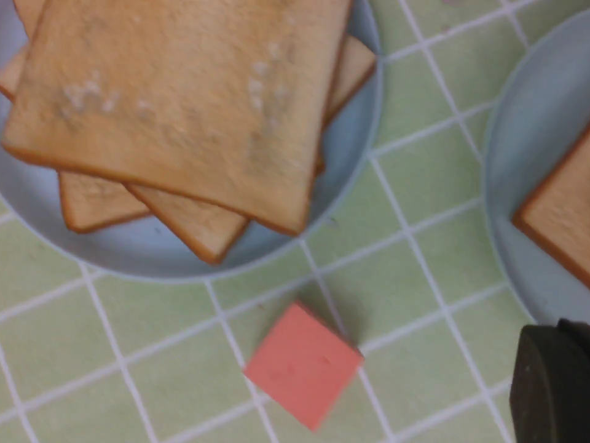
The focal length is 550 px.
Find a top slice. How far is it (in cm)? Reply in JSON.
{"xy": [171, 102], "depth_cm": 23.0}
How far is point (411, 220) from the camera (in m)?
0.278
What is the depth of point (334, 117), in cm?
26.7
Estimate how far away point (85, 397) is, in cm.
25.7
